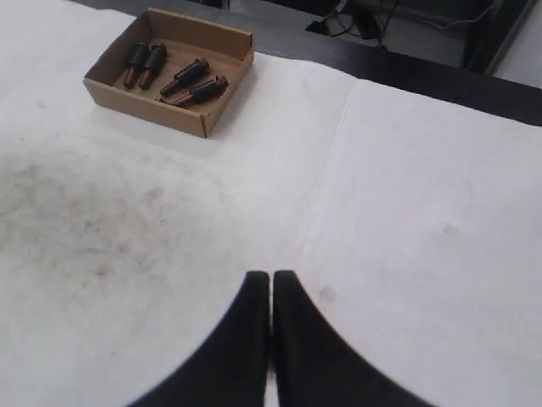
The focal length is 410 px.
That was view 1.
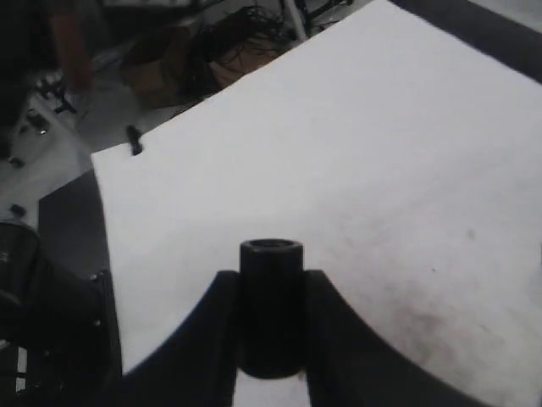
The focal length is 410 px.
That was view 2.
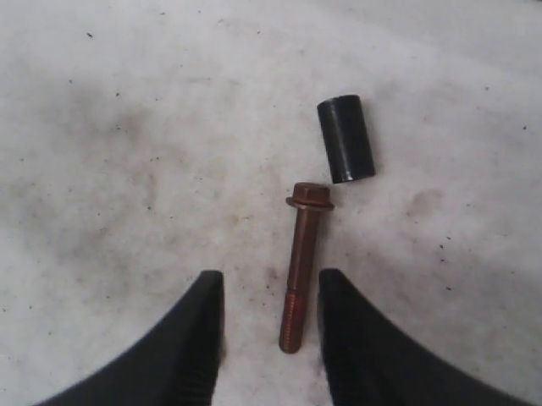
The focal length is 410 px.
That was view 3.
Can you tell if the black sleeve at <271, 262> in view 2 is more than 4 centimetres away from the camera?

Yes.

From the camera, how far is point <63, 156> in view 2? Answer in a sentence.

Relative to the camera, point <63, 156> in view 2 sits at a depth of 222.9 centimetres.

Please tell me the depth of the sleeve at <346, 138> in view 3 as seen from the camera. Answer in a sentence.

The range from the camera to the sleeve at <346, 138> in view 3 is 16.3 centimetres.

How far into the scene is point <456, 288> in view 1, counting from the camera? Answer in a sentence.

Looking through the camera, point <456, 288> in view 1 is about 39.0 centimetres away.

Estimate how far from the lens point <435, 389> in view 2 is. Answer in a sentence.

Point <435, 389> in view 2 has a depth from the camera of 6.4 centimetres.

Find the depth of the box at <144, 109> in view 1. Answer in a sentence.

Relative to the camera, the box at <144, 109> in view 1 sits at a depth of 48.0 centimetres.

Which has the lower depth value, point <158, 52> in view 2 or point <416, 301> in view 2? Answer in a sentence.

Weighing point <158, 52> in view 2 against point <416, 301> in view 2 for camera distance, the nearer is point <416, 301> in view 2.

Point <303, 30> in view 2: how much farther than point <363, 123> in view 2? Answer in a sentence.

Seen from the camera, point <303, 30> in view 2 lies further off than point <363, 123> in view 2 by about 137.6 centimetres.

